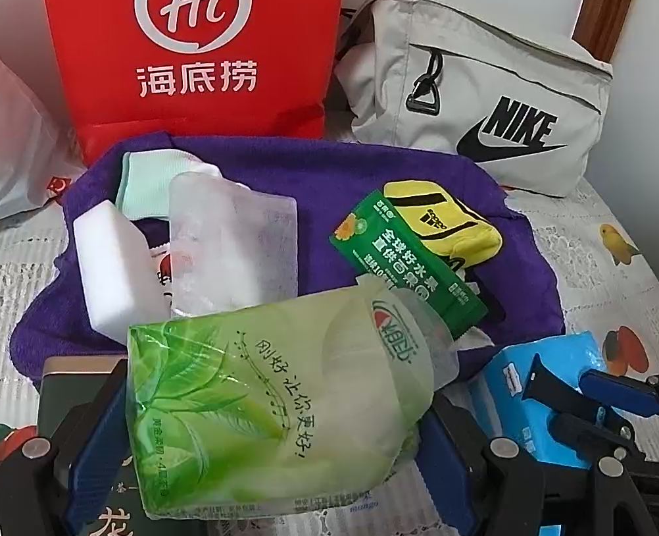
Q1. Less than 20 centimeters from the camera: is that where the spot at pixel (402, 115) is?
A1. no

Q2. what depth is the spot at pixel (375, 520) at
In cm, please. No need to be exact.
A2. 20

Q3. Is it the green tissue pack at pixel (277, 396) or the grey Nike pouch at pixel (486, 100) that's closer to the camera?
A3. green tissue pack

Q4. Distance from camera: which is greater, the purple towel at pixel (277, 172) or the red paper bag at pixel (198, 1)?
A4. purple towel

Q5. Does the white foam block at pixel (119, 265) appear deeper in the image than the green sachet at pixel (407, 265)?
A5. no

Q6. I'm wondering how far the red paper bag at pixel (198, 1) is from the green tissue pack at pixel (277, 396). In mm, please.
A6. 272

